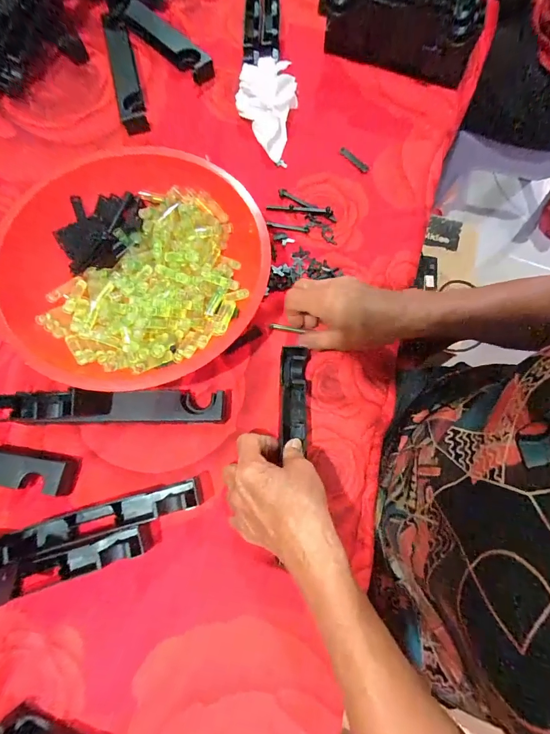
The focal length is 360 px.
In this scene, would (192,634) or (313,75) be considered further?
(313,75)

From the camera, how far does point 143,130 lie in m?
0.464

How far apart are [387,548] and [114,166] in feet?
1.549

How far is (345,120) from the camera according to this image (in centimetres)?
48.0

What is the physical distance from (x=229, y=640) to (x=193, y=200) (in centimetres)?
42.2

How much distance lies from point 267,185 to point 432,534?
0.416m

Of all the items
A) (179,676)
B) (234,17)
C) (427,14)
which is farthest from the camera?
(234,17)

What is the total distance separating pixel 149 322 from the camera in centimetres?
35.6

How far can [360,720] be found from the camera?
21.8 centimetres

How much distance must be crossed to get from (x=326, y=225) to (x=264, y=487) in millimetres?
314

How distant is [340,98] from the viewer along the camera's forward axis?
482mm

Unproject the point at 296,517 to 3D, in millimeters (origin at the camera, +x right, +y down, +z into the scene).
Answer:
(16, 106, 260)

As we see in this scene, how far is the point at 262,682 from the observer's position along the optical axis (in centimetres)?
30.1

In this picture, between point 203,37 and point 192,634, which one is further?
point 203,37

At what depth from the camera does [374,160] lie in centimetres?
47.0

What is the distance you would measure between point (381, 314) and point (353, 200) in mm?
195

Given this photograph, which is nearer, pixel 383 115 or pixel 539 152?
pixel 383 115

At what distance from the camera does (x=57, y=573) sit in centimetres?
31.9

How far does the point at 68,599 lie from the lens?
12.61 inches

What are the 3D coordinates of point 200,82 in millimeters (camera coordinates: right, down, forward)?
(-104, -405, 504)

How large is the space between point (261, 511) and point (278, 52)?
0.605 metres

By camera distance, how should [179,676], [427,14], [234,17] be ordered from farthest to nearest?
1. [234,17]
2. [427,14]
3. [179,676]

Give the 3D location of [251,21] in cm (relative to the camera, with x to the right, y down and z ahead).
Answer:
(-3.3, -49.1, 49.9)
